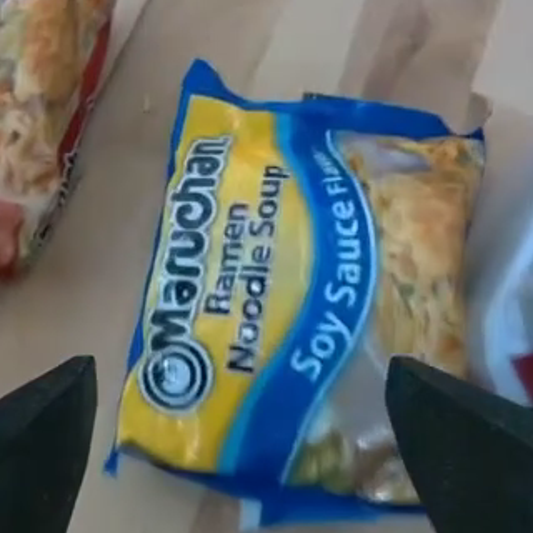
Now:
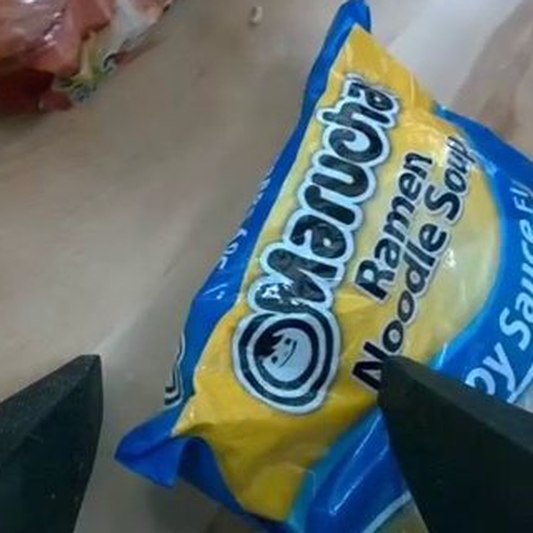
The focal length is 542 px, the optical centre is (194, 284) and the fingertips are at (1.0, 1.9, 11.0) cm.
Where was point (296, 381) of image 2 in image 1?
[186, 389]
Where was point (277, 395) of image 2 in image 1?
[176, 402]
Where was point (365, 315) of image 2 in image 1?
[218, 329]
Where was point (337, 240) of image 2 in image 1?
[191, 289]
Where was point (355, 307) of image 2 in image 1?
[209, 327]
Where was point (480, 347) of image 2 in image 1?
[315, 318]
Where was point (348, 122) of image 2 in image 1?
[187, 197]
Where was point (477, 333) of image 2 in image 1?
[310, 309]
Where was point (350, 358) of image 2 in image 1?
[220, 360]
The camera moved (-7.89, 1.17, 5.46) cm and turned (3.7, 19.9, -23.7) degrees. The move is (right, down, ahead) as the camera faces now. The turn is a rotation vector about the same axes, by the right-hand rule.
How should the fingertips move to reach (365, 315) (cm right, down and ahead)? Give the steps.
Match in image 1: (218, 329)
Lens distortion: small
Without the rotation = (218, 329) rotated by (-3.7, -19.9, 23.7) degrees = (0, 333)
Disparity in x = 0 - 365 = -365 px
Pixels from centre = 0 - 194 = -194 px
Depth = (focal length * move right - pixels from centre * move ahead) / disparity = (542 * (-7.89) - (-194) * 5.46) / (-365) = (-4276.38 - (-1059.24)) / (-365) = -3217.14 / (-365) = 8.8 cm
Right of the camera = (x - centre x) * depth / focal length = (365 - 194) * 8.8 / 542 = 2.8 cm
Down from the camera = (y - centre y) * depth / focal length = (315 - 284) * 8.8 / 542 = 0.5 cm
From the fingertips = (right, down, depth) - fingertips = (2.8, 0.5, 8.8) - (1.0, 1.9, 11.0) = (1.8, -1.4, -2.2) cm
If I closed now, would that point be between the fingertips? no
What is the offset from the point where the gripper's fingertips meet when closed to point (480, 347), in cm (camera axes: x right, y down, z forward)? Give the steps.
Match in image 1: (315, 318)
Lens distortion: small
Without the rotation = (315, 318) rotated by (-3.7, -19.9, 23.7) degrees = (99, 359)
Disparity in x = 99 - 480 = -381 px
Pixels from centre = 99 - 194 = -95 px
Depth = (focal length * move right - pixels from centre * move ahead) / disparity = (542 * (-7.89) - (-95) * 5.46) / (-381) = (-4276.38 - (-518.7)) / (-381) = -3757.68 / (-381) = 9.9 cm
Right of the camera = (x - centre x) * depth / focal length = (480 - 194) * 9.9 / 542 = 5.2 cm
Down from the camera = (y - centre y) * depth / focal length = (347 - 284) * 9.9 / 542 = 1.2 cm
From the fingertips = (right, down, depth) - fingertips = (5.2, 1.2, 9.9) - (1.0, 1.9, 11.0) = (4.2, -0.7, -1.1) cm
If I closed now, would that point be between the fingertips? maybe
